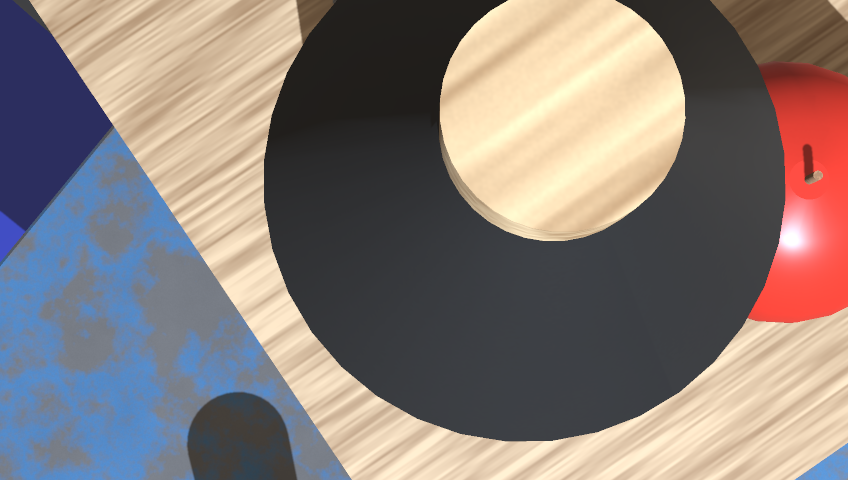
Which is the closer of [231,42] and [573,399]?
[573,399]

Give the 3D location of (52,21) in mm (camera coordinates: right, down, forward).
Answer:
(-115, -67, 522)

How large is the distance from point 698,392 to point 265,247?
5.47 inches

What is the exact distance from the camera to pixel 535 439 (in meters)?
0.281

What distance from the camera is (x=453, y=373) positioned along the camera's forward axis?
26.5 cm

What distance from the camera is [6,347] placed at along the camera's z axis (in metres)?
0.948

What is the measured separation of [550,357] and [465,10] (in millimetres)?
54

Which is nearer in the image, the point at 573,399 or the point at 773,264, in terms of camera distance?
the point at 573,399

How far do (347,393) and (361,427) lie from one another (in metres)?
0.011

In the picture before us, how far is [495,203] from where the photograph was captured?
0.205 m

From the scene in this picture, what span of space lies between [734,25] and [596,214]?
331 millimetres

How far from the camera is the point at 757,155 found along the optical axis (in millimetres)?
271

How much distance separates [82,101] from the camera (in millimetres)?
1682

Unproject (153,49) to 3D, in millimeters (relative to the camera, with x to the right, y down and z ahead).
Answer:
(-83, -59, 521)

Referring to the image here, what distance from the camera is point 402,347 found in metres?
0.265

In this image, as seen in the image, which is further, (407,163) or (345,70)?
(345,70)

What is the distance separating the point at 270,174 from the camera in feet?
0.925

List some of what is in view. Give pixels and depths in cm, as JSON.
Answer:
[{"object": "bottle", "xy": [522, 204], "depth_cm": 20.5}]
